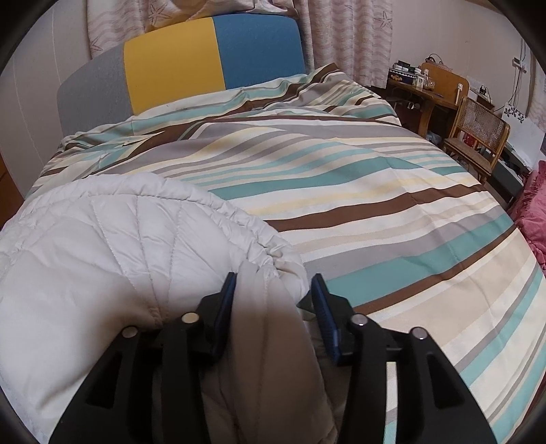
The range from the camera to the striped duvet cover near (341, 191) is 7.4 in.
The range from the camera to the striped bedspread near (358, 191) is 7.3 in.
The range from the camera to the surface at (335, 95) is 22.7 in.
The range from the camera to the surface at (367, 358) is 2.2 in.
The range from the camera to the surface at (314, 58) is 29.5 in.
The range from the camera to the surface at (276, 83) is 27.0 in.
